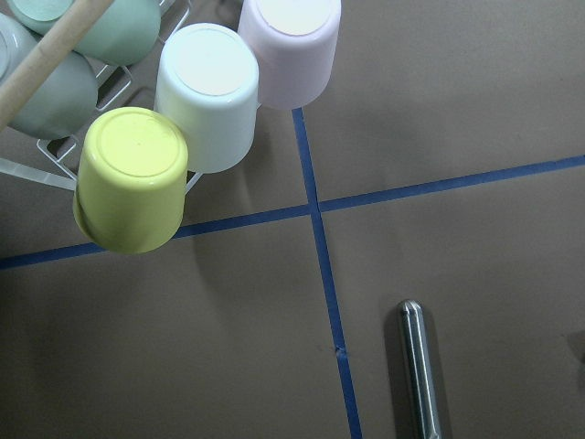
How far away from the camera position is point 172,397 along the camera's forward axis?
0.381 metres

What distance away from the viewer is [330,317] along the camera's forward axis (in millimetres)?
389

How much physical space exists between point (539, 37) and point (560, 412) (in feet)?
1.169

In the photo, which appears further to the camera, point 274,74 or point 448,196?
point 448,196

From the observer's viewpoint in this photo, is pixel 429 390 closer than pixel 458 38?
Yes

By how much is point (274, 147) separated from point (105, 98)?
163 mm

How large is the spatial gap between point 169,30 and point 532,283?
414 millimetres

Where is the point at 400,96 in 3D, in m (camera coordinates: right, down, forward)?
(0.102, -0.119, 0.403)

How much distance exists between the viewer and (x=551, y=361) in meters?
0.392

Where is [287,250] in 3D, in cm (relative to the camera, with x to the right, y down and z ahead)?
(-0.5, 2.6, 39.2)

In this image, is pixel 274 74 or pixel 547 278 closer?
pixel 274 74

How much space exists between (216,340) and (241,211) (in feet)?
0.391

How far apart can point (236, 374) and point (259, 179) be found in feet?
0.585

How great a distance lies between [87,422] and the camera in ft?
1.240

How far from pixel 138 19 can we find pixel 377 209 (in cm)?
24.9

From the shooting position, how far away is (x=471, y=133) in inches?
15.86

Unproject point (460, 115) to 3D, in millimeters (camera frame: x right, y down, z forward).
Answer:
(159, -101, 403)

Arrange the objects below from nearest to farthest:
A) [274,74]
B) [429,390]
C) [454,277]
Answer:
[274,74] → [429,390] → [454,277]

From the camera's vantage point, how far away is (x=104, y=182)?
9.31 inches

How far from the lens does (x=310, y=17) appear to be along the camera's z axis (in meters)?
0.248

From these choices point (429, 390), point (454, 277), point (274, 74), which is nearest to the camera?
point (274, 74)

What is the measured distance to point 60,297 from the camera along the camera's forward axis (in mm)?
383

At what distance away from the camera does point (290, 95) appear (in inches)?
11.81
